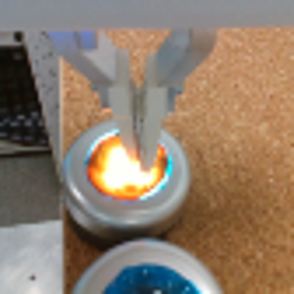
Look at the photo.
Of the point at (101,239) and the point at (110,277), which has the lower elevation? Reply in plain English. The one that's lower is the point at (101,239).
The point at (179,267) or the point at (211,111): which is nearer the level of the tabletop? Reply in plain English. The one that's lower is the point at (211,111).
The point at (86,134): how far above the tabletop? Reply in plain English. Measured up from the tabletop, the point at (86,134) is at 1.4 inches.
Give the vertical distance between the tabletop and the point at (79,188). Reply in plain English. Measured up from the tabletop, the point at (79,188) is at 1.4 inches.
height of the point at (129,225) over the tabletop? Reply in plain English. The point at (129,225) is 1.2 inches above the tabletop.
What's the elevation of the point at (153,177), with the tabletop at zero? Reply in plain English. The point at (153,177) is 1.7 inches above the tabletop.
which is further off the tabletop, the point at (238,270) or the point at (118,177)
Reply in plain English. Of the point at (238,270) and the point at (118,177), the point at (118,177) is higher.
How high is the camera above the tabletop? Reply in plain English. The lens's height over the tabletop is 7.7 inches.
